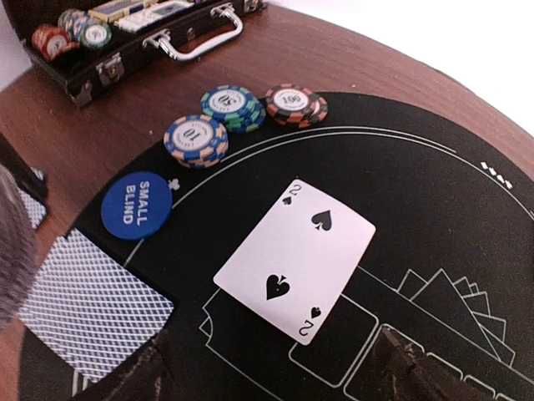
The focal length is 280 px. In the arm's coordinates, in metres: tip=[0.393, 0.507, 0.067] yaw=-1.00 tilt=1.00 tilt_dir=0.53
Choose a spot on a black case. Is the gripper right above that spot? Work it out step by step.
Black case: pixel (86, 71)
Going straight down, the gripper lands at: (270, 354)
Error right in the picture ≈ -0.162 m
Error up in the picture ≈ 0.198 m
Picture right, in the arm's axes = (cos(yaw), sin(yaw)) = (cos(-1.00), sin(-1.00)) = (0.540, -0.841)
Picture up, in the arm's axes = (-sin(yaw), cos(yaw)) = (0.841, 0.540)
Move = error right * picture right + error up * picture up = -0.162 * (0.540, -0.841) + 0.198 * (0.841, 0.540) = (0.079, 0.243) m
Goal = tip + move = (0.393, 0.507) + (0.079, 0.243) = (0.472, 0.750) m
Length of the move = sqrt(0.079^2 + 0.243^2) = 0.256 m
Lined up (within 0.02 m)? 0.256 >= 0.02, so no
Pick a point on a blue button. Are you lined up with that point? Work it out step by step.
Blue button: pixel (136, 209)
Going straight down, the gripper lands at: (270, 354)
Error right in the picture ≈ -0.082 m
Error up in the picture ≈ 0.079 m
Picture right, in the arm's axes = (cos(yaw), sin(yaw)) = (cos(-1.00), sin(-1.00)) = (0.540, -0.841)
Picture up, in the arm's axes = (-sin(yaw), cos(yaw)) = (0.841, 0.540)
Move = error right * picture right + error up * picture up = -0.082 * (0.540, -0.841) + 0.079 * (0.841, 0.540) = (0.022, 0.112) m
Goal = tip + move = (0.393, 0.507) + (0.022, 0.112) = (0.415, 0.619) m
Length of the move = sqrt(0.022^2 + 0.112^2) = 0.114 m
Lined up (within 0.02 m)? 0.114 >= 0.02, so no
